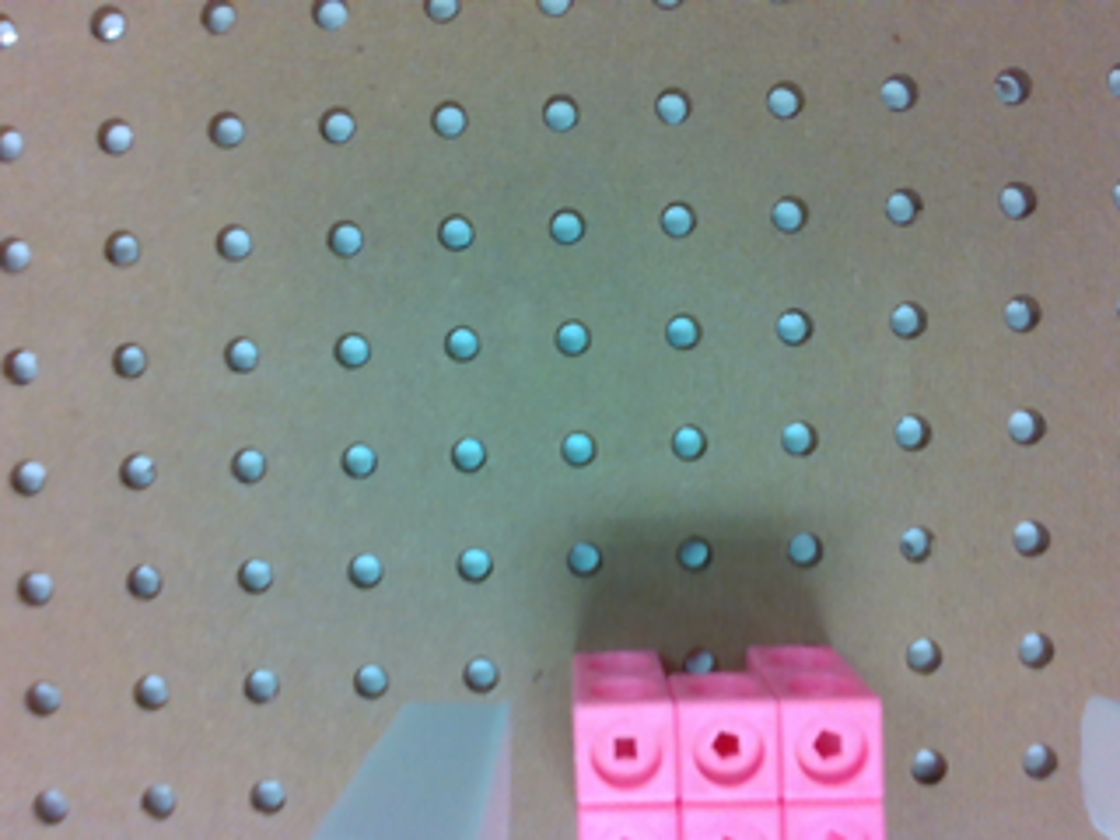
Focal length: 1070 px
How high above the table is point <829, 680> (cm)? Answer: approximately 2.5 cm
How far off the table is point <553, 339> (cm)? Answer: approximately 0.0 cm
